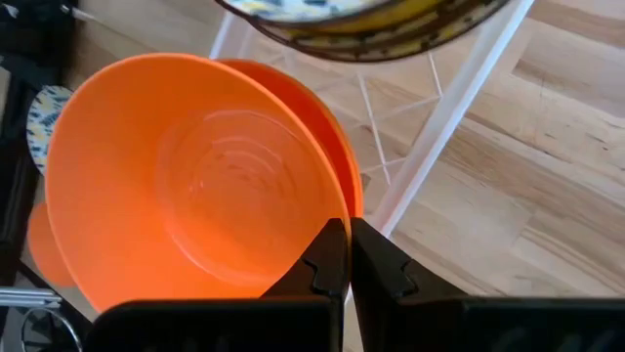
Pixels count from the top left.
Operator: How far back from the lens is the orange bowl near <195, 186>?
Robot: 14.7 centimetres
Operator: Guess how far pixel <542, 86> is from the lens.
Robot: 25.8 centimetres
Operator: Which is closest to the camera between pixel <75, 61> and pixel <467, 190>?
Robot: pixel <467, 190>
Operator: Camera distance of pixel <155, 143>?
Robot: 14.0 centimetres
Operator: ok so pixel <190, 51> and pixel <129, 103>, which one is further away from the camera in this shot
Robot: pixel <190, 51>
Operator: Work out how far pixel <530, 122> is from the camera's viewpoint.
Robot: 26.4 centimetres
